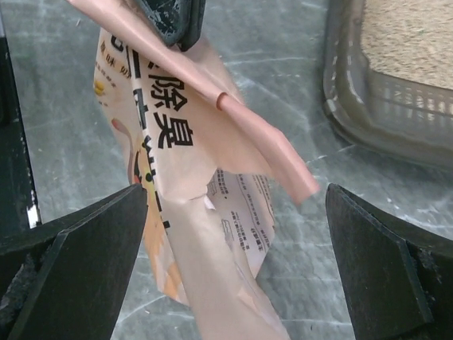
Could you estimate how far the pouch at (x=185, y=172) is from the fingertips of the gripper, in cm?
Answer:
3.7
